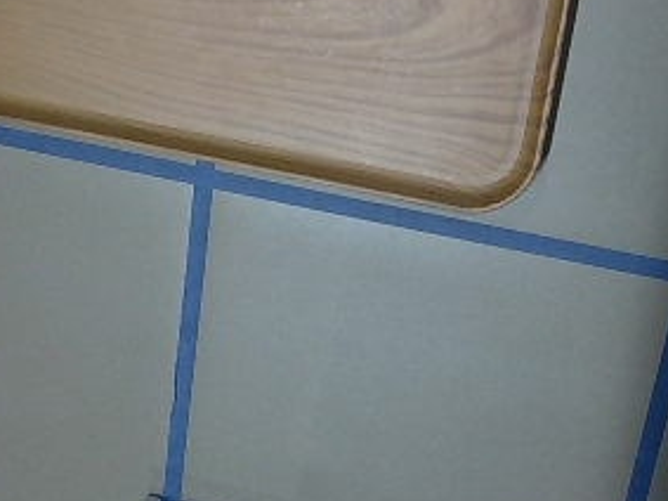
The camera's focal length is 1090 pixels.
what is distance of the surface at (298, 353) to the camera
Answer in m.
0.567 metres

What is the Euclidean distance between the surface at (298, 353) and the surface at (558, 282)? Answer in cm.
13.8 centimetres

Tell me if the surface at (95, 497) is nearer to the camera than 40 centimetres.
nope

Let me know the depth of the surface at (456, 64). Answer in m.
0.492 metres

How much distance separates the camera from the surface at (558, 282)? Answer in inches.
20.5 inches

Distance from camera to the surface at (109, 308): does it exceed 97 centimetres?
nope

